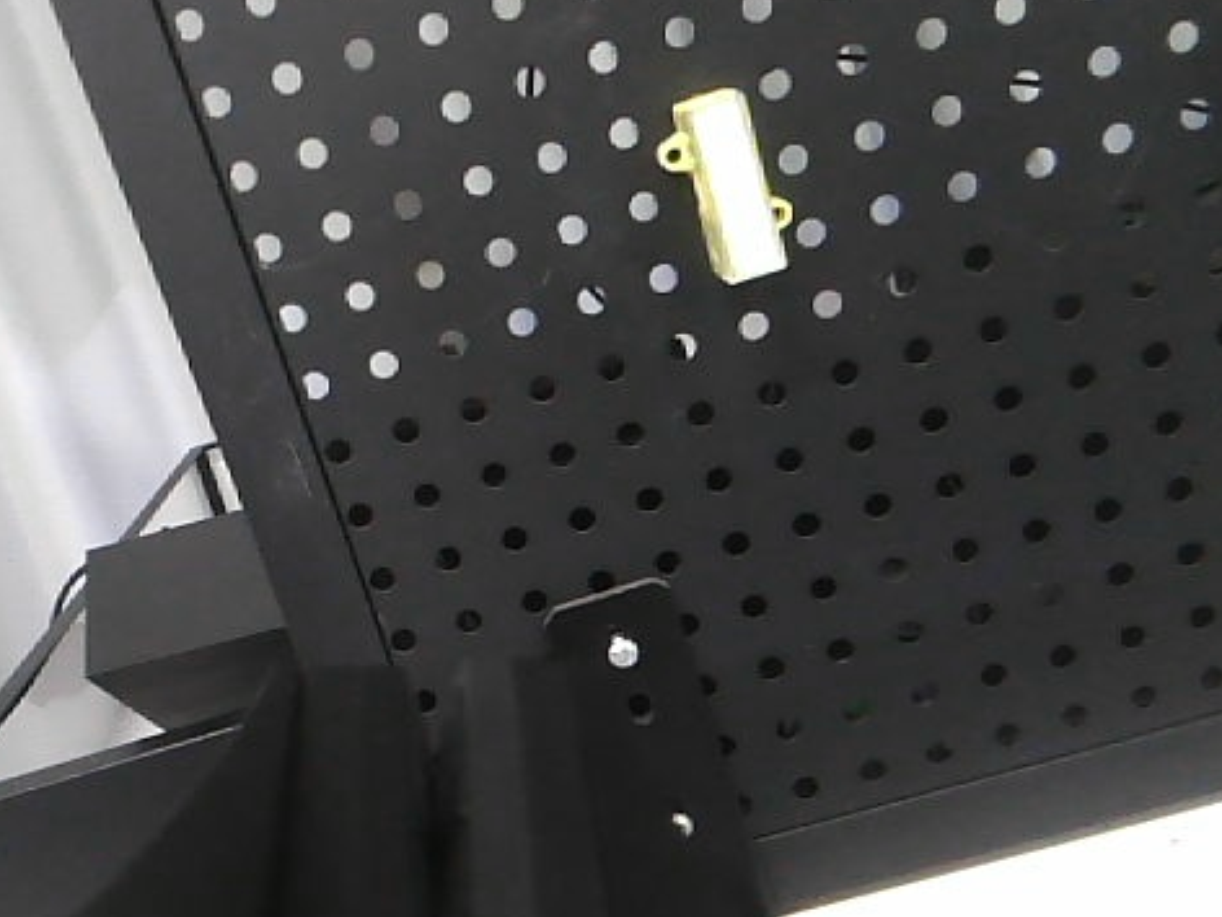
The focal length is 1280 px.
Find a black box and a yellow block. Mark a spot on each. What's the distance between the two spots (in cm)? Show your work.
Black box: pixel (174, 610), depth ≈ 35.0 cm
Yellow block: pixel (728, 187), depth ≈ 25.2 cm
Gap across the image ≈ 16.2 cm
Depth gap = 35.0 - 25.2 = 9.8 cm
Straight-line distance = √(gap across the image² + depth gap²) = √(16.2² + 9.8²) = 18.9 cm
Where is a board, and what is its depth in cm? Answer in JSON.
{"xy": [982, 503], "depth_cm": 28.4}
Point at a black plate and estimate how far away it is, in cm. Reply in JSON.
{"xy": [638, 716], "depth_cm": 29.7}
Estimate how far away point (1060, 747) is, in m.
0.298
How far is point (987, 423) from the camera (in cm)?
27.9
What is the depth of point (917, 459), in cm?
28.1
